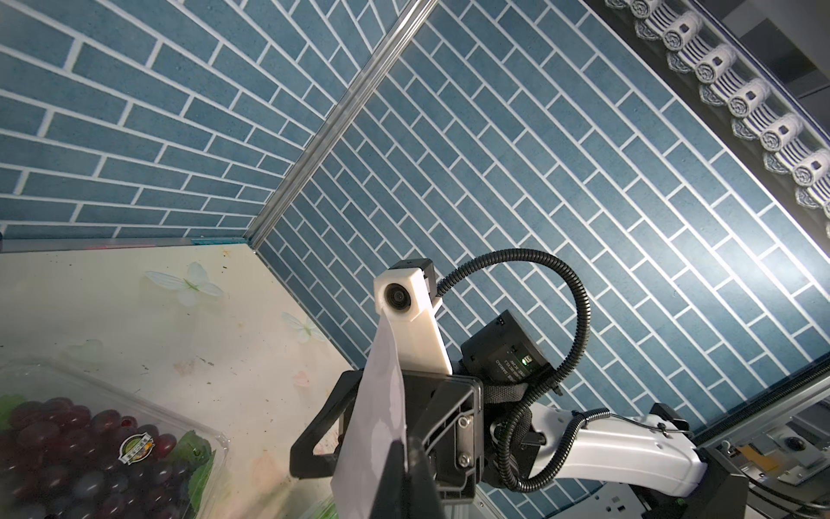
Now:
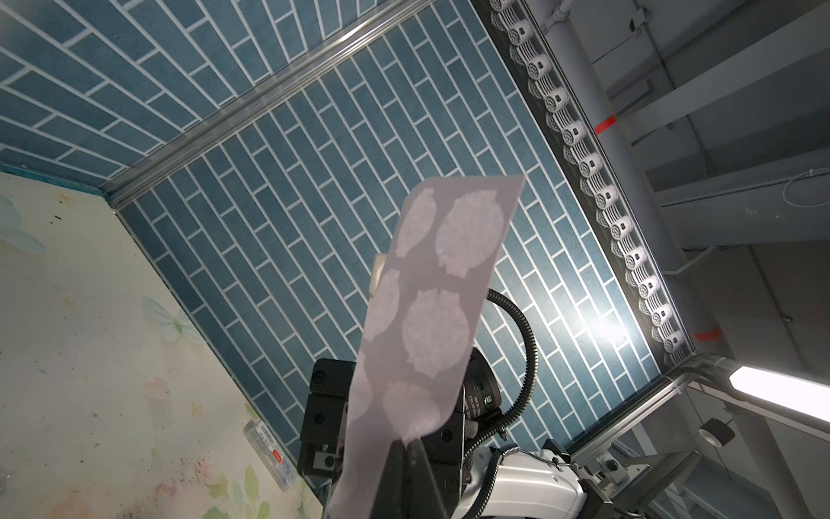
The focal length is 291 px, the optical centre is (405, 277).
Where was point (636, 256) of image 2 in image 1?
[813, 165]
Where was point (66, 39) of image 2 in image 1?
[204, 147]
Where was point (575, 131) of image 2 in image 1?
[683, 28]
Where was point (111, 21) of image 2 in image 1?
[224, 122]
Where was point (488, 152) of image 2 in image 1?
[561, 98]
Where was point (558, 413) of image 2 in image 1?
[700, 382]
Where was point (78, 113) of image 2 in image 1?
[221, 191]
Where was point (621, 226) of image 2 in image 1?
[781, 130]
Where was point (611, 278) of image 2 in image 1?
[769, 204]
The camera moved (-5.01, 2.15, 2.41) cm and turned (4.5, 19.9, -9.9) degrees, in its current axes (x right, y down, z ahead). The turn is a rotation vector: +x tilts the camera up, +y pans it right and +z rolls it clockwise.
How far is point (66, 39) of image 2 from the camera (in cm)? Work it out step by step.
In image 1: (204, 147)
Lens distortion: small, but non-square pixels can throw off triangulation
Depth by eye ≈ 33.8 cm
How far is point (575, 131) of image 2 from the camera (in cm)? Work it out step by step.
In image 1: (683, 28)
Lens distortion: small, but non-square pixels can throw off triangulation
Depth by eye ≈ 68.9 cm
